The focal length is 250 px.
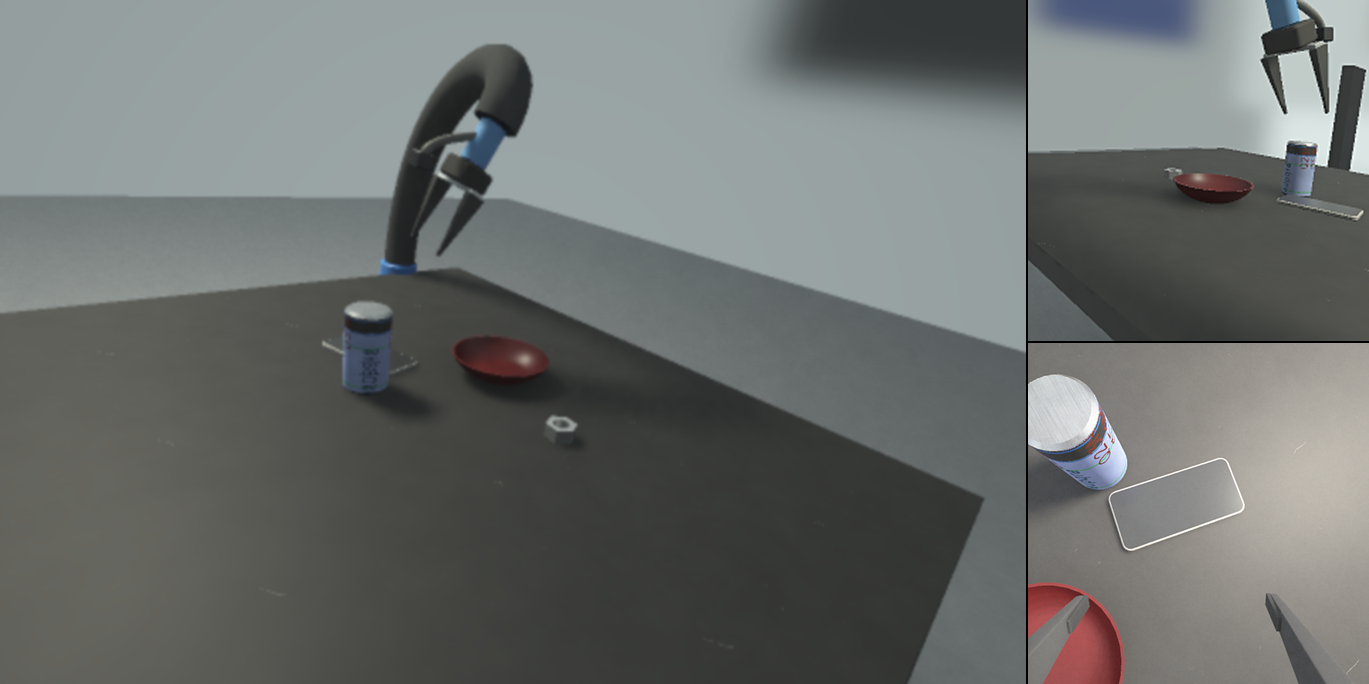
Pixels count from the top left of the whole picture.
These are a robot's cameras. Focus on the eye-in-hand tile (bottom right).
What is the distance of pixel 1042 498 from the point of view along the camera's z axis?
0.978 ft

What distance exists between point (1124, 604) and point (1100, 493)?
13.5cm

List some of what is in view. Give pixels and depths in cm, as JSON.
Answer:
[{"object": "bowl", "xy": [1030, 612], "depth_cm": 26.7}, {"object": "phone", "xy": [1175, 503], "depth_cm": 30.2}, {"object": "can", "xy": [1069, 430], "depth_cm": 18.9}]

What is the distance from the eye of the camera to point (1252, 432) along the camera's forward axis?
33.5 centimetres

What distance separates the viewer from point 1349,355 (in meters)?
0.37

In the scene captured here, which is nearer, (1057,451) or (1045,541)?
(1057,451)

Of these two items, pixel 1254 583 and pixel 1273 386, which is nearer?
pixel 1254 583

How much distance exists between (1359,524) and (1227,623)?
0.694 feet

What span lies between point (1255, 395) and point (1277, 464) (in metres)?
0.10

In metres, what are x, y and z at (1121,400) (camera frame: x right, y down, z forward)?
(-0.102, -0.150, 0.328)

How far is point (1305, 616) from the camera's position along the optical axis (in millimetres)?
300

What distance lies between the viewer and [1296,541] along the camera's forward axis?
0.31 metres

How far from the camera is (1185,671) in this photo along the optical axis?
0.915 feet

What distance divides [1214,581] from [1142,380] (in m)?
0.28

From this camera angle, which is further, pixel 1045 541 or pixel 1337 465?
pixel 1337 465

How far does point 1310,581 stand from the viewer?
307 millimetres

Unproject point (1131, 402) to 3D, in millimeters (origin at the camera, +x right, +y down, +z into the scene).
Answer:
(-89, -147, 328)

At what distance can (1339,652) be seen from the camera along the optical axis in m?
0.30
